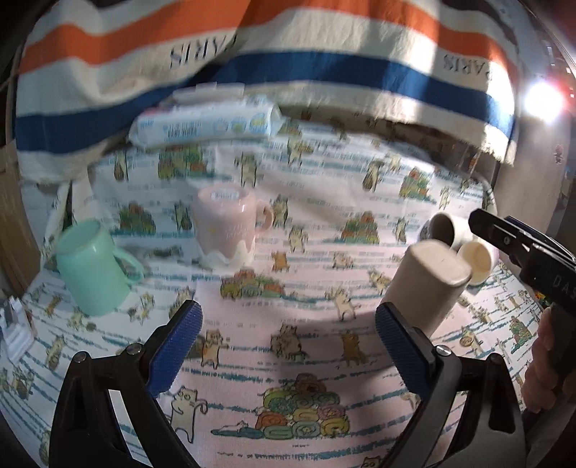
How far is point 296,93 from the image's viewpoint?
0.317 metres

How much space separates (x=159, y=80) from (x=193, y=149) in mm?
125

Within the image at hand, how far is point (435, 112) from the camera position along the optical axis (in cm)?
31.4

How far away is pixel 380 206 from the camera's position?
0.363 metres

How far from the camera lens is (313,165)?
0.310 meters

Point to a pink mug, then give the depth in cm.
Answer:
(229, 229), 24.7 cm

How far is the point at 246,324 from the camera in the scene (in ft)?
0.706

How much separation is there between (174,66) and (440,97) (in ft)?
1.547

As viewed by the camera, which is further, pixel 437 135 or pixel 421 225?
pixel 437 135

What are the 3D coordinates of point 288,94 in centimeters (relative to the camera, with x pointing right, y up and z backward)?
(0.4, 25.0, -32.0)

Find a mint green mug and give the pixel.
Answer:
(92,266)

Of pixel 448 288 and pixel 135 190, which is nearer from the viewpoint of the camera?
pixel 448 288

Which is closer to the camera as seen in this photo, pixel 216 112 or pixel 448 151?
pixel 216 112

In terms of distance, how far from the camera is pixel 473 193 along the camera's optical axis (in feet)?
1.262

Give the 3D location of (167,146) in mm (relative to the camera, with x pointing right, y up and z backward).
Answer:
(-164, 130, -253)

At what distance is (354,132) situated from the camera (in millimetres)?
405

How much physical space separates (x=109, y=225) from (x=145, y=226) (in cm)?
8.1

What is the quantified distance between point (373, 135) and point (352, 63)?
0.592 feet

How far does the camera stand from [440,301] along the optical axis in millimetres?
148
